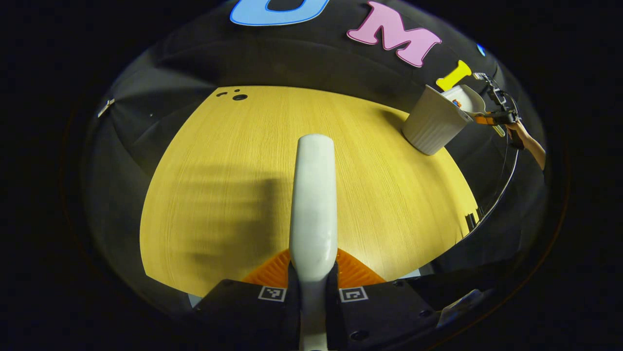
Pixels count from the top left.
**Question:** Please estimate how far the surface at (x=360, y=147) lies from the bin @ (x=433, y=128). Report lengths in mm. A rough figure will do. Leave out the unit.
**Answer:** 290

**Question:** How far from the camera would you say the bin @ (x=433, y=128) is, in mm? A rough figure will do. Leave out the unit.
**Answer:** 374

**Question:** What is the distance between the camera and the counter @ (x=219, y=185), in mm? A rough figure will do. Leave out the unit.
**Answer:** 254

**Question:** Compare the depth of the surface at (x=348, y=63) and the broom @ (x=314, y=204); which is closer to the camera?
**Answer:** broom @ (x=314, y=204)

**Question:** So how far is the surface at (x=344, y=244) from the counter @ (x=219, y=185), in mm? A rough figure will do. Leave out the unit.
**Answer:** 255

